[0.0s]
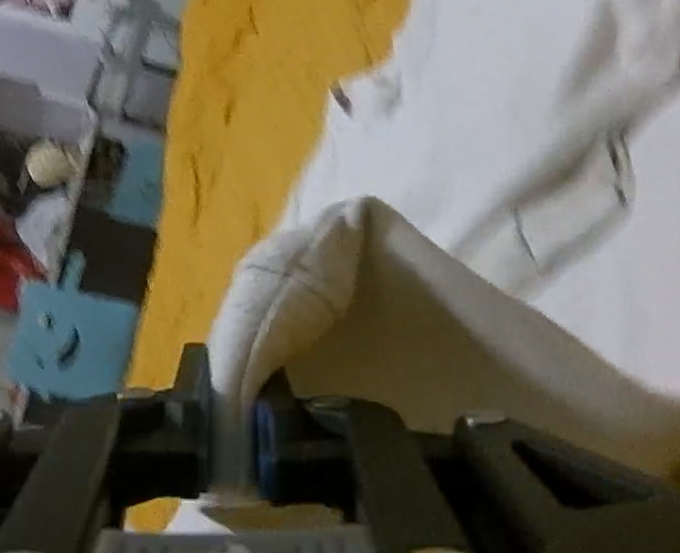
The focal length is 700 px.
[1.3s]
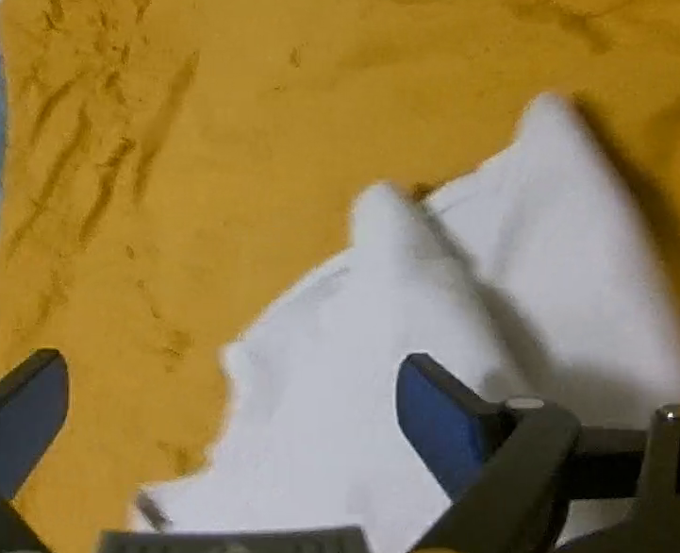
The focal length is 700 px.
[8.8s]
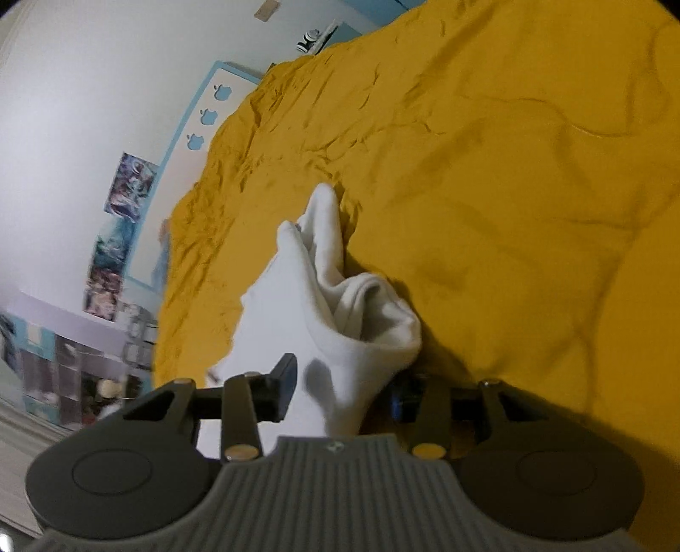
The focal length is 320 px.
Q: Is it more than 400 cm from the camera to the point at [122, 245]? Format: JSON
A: {"result": false}
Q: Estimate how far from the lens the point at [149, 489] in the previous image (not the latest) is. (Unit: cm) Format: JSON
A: {"result_cm": 44}
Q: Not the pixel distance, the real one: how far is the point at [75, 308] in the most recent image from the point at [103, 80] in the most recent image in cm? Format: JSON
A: {"result_cm": 166}
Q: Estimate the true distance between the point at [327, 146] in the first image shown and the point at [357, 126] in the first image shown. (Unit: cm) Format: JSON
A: {"result_cm": 6}
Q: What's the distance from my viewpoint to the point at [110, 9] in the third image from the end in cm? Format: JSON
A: {"result_cm": 220}
